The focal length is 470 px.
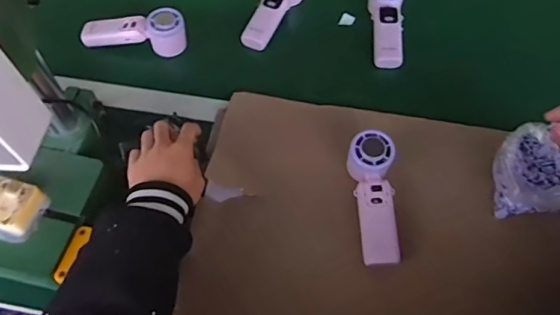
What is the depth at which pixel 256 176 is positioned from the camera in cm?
62.9

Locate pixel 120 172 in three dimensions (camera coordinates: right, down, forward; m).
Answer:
(-0.199, 0.019, 0.586)

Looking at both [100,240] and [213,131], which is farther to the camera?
[213,131]

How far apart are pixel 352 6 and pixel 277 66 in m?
0.168

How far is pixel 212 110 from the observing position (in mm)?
694

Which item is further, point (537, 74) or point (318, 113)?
point (537, 74)

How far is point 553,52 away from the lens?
123.7cm

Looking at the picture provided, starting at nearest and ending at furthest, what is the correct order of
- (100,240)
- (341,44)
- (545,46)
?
(100,240)
(341,44)
(545,46)

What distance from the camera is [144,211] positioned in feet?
1.617

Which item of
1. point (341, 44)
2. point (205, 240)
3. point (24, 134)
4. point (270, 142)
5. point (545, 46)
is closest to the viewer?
point (24, 134)

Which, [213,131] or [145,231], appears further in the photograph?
[213,131]

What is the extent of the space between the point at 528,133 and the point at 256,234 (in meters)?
0.360

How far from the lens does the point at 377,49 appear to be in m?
0.745

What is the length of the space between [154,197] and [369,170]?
0.862 ft

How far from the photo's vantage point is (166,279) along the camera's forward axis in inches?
19.48

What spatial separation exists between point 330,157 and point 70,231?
0.349 metres

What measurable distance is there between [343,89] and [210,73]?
0.222 m

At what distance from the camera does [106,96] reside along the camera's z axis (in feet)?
2.288

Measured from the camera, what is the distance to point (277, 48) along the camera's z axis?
31.01 inches

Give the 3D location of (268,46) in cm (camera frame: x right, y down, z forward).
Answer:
(-1.9, -18.3, 77.4)

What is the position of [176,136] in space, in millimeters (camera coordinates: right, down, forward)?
(-130, -26, 587)

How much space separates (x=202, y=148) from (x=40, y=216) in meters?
0.215

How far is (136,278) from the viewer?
46.3 cm
